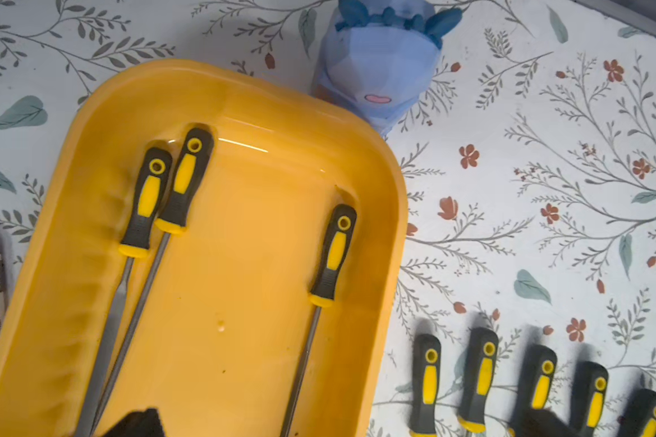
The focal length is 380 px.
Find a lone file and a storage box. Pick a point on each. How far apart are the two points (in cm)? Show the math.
Lone file: at (334, 253), depth: about 23.3 cm
Storage box: at (226, 80), depth: about 18.5 cm
Difference across the image: about 10.0 cm
Depth difference = 23.3 - 18.5 = 4.8 cm
Distance = sqrt(difference across the image^2 + depth difference^2) = sqrt(10.0^2 + 4.8^2) = 11.1 cm
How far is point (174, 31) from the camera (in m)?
0.25
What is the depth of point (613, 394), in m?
0.27
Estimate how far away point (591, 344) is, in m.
0.27
